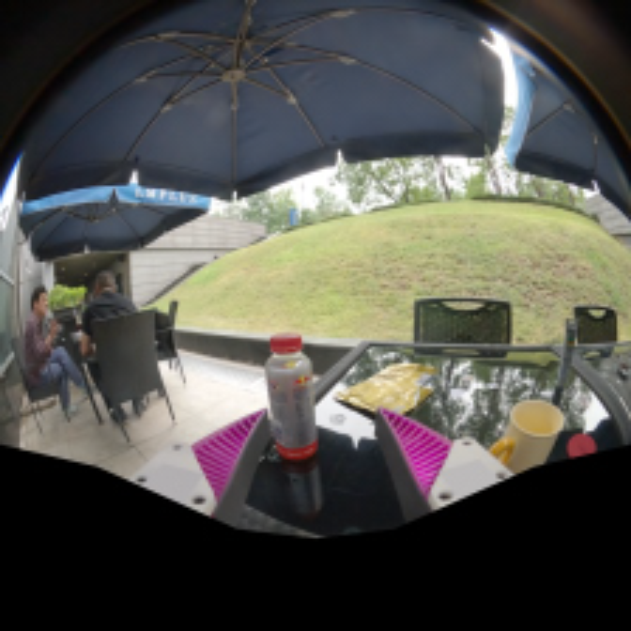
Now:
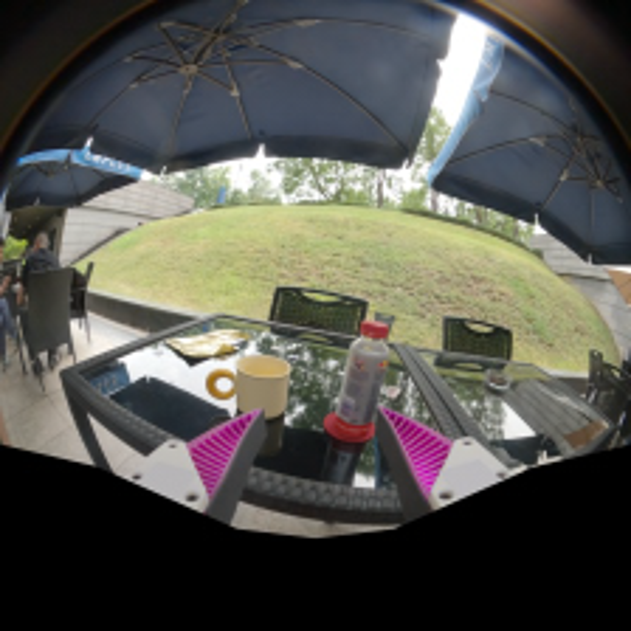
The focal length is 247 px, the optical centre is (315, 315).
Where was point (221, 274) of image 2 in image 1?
[318, 294]
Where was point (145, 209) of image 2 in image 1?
[217, 243]
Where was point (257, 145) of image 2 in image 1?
[334, 151]
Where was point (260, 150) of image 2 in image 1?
[339, 157]
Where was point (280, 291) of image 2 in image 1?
[420, 305]
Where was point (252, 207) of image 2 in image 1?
[326, 223]
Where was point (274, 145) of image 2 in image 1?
[351, 149]
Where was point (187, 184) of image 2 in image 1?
[253, 212]
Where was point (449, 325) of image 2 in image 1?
[578, 315]
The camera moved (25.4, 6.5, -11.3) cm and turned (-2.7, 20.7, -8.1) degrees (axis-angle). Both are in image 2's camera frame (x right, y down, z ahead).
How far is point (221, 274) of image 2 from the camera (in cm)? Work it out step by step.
Same point in image 1: (318, 294)
Lens distortion: too large to triangulate
Depth by eye ~ 375.6 cm
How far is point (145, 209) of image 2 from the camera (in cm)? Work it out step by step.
Same point in image 1: (217, 243)
Lens distortion: too large to triangulate
Depth by eye ~ 517.7 cm
